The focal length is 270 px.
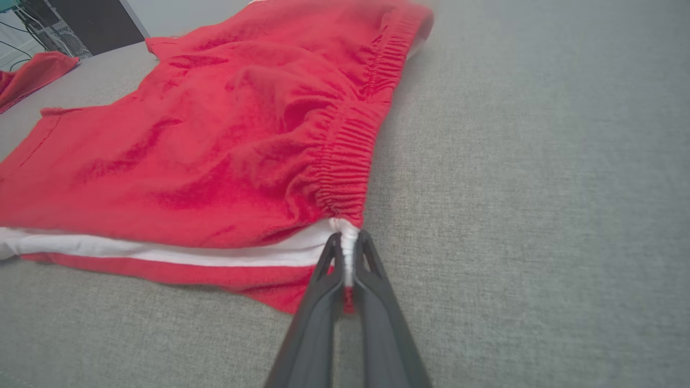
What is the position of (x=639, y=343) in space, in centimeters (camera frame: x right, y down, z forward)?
(8.9, 4.6, 7.5)

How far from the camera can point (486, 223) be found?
0.357ft

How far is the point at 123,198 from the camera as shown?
5.65 inches

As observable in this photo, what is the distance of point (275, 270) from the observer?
4.27 inches

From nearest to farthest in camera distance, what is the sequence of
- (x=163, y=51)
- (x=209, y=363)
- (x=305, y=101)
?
(x=209, y=363) < (x=305, y=101) < (x=163, y=51)

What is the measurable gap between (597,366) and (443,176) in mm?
83

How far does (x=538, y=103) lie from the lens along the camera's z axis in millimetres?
137

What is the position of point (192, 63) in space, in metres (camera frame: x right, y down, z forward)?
(-0.122, -0.104, 0.210)

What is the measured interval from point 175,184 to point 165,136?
52 mm

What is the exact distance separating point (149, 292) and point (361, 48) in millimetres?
173

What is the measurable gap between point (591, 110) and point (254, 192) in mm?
170

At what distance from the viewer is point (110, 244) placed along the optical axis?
129 mm

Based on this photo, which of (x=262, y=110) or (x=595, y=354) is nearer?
(x=595, y=354)

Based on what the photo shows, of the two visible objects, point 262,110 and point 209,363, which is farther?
point 262,110

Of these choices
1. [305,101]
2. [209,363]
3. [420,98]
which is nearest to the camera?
[209,363]

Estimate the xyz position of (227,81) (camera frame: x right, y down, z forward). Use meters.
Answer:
(-0.080, -0.076, 0.181)

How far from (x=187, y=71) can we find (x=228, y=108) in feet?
0.277

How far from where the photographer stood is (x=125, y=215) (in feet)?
0.443

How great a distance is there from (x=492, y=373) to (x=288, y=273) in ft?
0.251

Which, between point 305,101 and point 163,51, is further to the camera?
point 163,51

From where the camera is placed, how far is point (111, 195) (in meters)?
0.147

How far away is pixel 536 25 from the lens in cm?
17.9

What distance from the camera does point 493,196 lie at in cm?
11.5
